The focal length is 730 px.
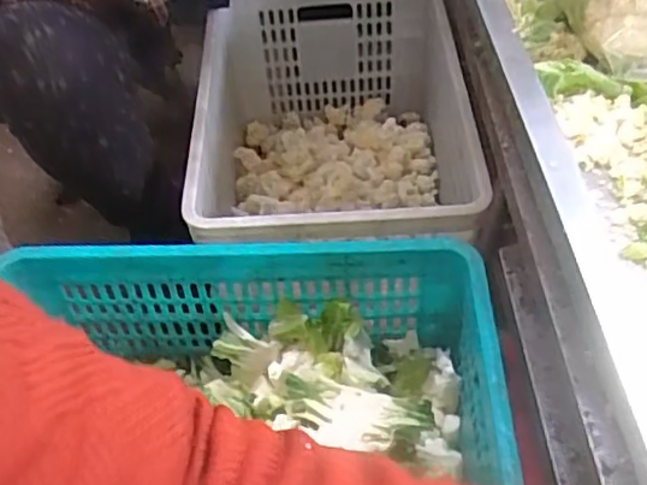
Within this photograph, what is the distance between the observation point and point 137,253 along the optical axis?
2.529 ft

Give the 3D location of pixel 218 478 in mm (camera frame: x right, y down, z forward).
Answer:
(-44, 99, 302)

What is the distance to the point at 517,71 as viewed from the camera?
0.649m

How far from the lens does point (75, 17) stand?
751mm

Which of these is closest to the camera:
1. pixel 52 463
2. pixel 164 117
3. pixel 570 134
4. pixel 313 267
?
pixel 52 463

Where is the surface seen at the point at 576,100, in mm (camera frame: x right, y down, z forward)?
(245, -137, 711)

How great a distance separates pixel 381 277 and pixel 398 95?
0.550 m

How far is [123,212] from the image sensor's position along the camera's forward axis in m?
0.917

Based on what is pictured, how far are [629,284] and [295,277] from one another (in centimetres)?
34.3

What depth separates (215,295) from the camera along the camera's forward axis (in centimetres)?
80.3

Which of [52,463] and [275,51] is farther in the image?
[275,51]

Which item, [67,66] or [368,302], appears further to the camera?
[368,302]

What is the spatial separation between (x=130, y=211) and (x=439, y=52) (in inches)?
21.42

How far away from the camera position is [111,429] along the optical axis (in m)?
0.258

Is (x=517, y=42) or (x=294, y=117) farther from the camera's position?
(x=294, y=117)

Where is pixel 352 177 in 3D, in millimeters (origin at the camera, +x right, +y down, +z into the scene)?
(41, -91, 1028)

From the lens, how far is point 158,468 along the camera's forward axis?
0.276 m

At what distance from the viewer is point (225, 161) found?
3.712 ft

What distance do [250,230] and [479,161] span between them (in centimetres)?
41.8

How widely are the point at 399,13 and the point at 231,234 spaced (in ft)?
1.772

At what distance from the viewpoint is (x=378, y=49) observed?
1.202 m

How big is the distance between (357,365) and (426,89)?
1.908 feet

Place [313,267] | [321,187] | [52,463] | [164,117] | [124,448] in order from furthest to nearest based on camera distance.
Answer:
[164,117]
[321,187]
[313,267]
[124,448]
[52,463]
